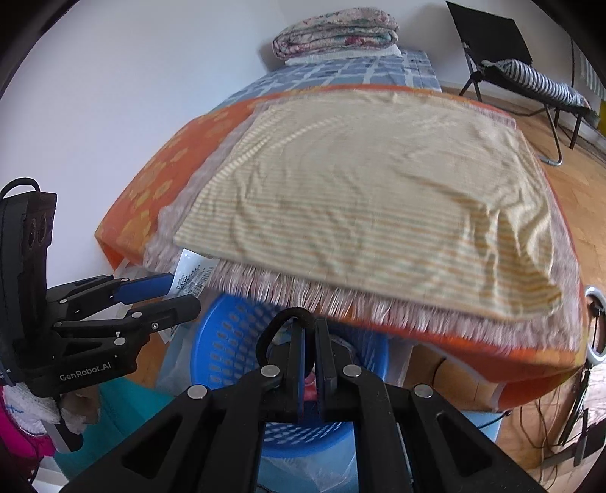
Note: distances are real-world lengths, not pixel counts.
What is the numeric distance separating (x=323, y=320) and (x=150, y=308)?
106 mm

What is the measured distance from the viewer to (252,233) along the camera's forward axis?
276 millimetres

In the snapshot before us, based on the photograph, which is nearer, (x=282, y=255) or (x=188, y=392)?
(x=188, y=392)

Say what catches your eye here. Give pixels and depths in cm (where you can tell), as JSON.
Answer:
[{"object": "folded quilt", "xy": [335, 30]}, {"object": "basket", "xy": [231, 341], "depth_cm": 35.0}]

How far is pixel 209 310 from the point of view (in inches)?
12.27

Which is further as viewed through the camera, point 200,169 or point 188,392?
point 200,169

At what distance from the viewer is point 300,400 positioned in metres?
0.071

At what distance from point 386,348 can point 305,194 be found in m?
0.205

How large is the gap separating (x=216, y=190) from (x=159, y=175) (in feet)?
1.201

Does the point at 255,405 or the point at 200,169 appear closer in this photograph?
the point at 255,405

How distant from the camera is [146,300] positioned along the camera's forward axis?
16.2cm

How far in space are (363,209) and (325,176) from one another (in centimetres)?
8.0

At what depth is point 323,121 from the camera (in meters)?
0.381

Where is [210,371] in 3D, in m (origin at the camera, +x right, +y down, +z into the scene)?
(-0.135, 0.153, 0.287)

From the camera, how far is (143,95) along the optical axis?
57.0cm

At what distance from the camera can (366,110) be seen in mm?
377

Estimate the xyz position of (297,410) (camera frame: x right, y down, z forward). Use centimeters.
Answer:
(-0.2, 4.7, 6.5)

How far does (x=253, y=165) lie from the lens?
0.356 metres
